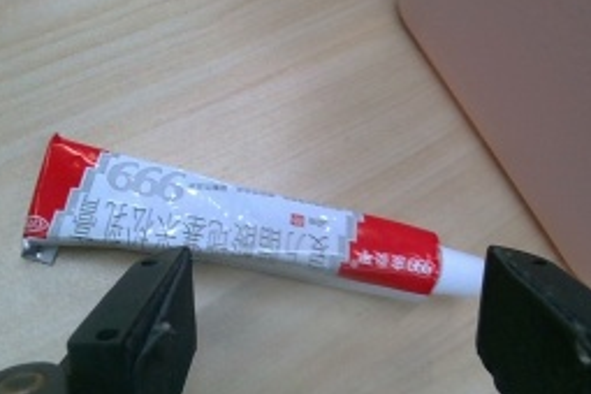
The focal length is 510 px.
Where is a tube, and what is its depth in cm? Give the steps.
Position in the image: (114, 198)
Edges: (35, 194), (428, 295)
Apparent size = sqrt((428 - 35)^2 + (295 - 194)^2) = 406 px
Physical size ≈ 11.1 cm
Distance from the camera = focal length * physical size / apparent size = 510 * 11.1 / 406 = 13.9 cm
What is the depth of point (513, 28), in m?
0.153
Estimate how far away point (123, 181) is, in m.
0.133
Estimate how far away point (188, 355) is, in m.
0.093
